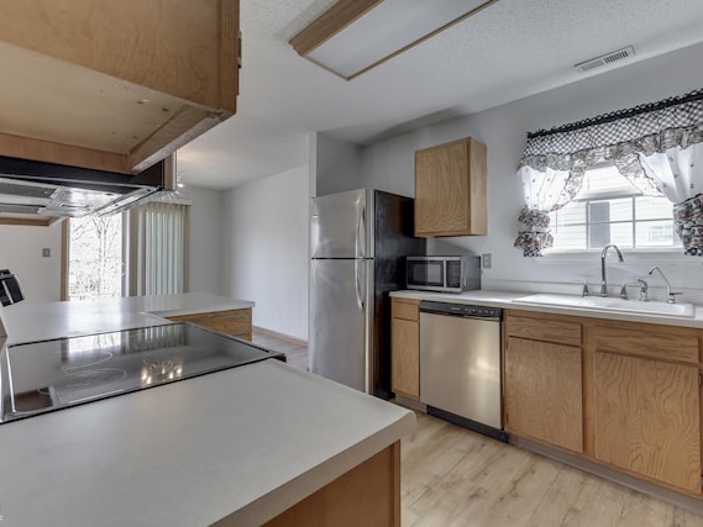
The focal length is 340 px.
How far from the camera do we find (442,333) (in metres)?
2.45

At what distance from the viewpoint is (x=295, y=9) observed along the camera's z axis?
1.74 meters

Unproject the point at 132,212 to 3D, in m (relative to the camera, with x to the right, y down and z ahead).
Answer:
(-3.28, -0.76, 5.27)

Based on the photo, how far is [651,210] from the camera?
7.08 feet

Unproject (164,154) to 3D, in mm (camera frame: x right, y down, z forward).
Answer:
(-430, -251, 807)

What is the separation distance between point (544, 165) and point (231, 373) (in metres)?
2.55

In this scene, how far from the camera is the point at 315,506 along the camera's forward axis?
21.3 inches

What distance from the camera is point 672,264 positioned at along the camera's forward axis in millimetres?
2028

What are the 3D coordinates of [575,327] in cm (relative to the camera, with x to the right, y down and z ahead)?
(125, 36, 188)

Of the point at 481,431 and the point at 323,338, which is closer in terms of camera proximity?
the point at 481,431

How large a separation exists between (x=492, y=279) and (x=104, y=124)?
271 cm

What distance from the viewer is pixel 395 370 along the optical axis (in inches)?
111

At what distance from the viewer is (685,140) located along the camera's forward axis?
1.93 meters

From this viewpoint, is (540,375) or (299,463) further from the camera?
(540,375)

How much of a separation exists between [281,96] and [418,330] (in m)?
2.09

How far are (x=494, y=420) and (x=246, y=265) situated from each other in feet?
15.0

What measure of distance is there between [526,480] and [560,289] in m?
1.29

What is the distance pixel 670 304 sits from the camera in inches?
76.9

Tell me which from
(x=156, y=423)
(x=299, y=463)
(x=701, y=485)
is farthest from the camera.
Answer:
(x=701, y=485)

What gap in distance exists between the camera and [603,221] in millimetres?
2354

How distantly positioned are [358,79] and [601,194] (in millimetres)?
1886

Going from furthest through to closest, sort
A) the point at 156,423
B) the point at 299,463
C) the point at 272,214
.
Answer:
1. the point at 272,214
2. the point at 156,423
3. the point at 299,463
